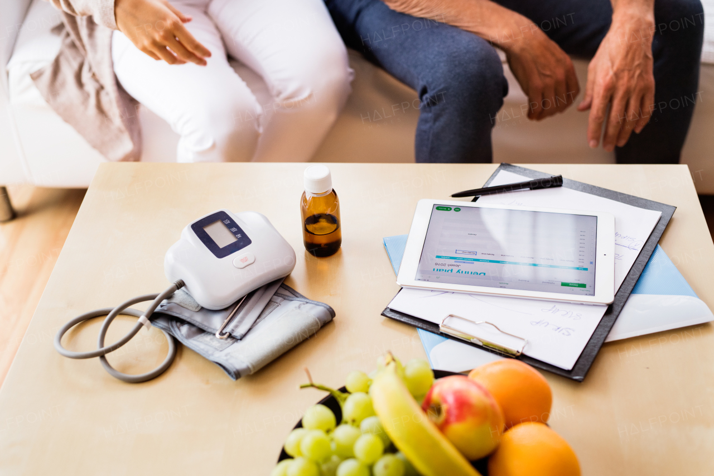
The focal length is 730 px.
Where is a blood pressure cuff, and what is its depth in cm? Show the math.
Position in the image: (245, 326)
Edges: (154, 326), (334, 316)
Apparent size = √((334 − 154)² + (326 − 316)²) = 180 px
Actual size ≈ 18.6 cm
Distance from the camera = focal length × actual size / apparent size = 730 × 18.6 / 180 = 75.4 cm
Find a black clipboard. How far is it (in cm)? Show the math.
Position in the image: (620, 294)
Edges: (474, 346), (675, 206)
Apparent size = √((675 − 474)² + (346 − 206)²) = 245 px
Actual size ≈ 25.9 cm
Distance from the camera = focal length × actual size / apparent size = 730 × 25.9 / 245 = 77.2 cm
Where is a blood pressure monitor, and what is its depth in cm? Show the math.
Position in the image: (227, 256)
Edges: (165, 269), (289, 245)
Apparent size = √((289 − 165)² + (269 − 245)²) = 126 px
Actual size ≈ 13.7 cm
Distance from the camera = focal length × actual size / apparent size = 730 × 13.7 / 126 = 79.4 cm
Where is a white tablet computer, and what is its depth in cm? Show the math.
Position in the image: (510, 251)
Edges: (408, 244), (613, 259)
Apparent size = √((613 − 408)² + (259 − 244)²) = 206 px
Actual size ≈ 23.5 cm
Distance from the camera = focal length × actual size / apparent size = 730 × 23.5 / 206 = 83.3 cm
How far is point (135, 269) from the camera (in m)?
0.847
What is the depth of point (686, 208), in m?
0.906
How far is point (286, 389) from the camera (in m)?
0.709
